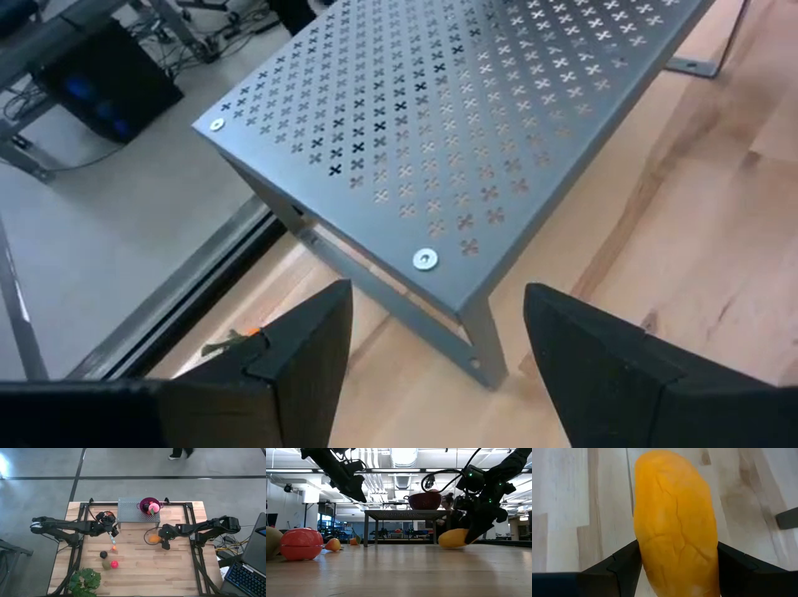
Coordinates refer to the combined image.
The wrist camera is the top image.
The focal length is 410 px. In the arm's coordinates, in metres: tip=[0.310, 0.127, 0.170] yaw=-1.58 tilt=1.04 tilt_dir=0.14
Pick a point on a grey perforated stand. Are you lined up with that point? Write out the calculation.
Grey perforated stand: at (474, 114)
Spot straight below the gripper: (488, 431)
Gap right in the image ≈ 0.018 m (measured parallel to the ground, though from here the point appears left of the landing spot)
Gap up in the image ≈ 0.104 m
Image right, in the arm's axes = (cos(yaw), sin(yaw)) = (cos(-1.58), sin(-1.58)) = (-0.009, -1.000)
Image up, in the arm's axes = (-sin(yaw), cos(yaw)) = (1.000, -0.009)
Move = gap right * image right + gap up * image up = 0.018 * (-0.009, -1.000) + 0.104 * (1.000, -0.009) = (0.104, -0.019) m
Target = tip + move = (0.310, 0.127) + (0.104, -0.019) = (0.414, 0.108) m
Length of the move = sqrt(0.104^2 + (-0.019)^2) = 0.106 m
Lined up (within 0.02 m)? 0.106 >= 0.02, so no
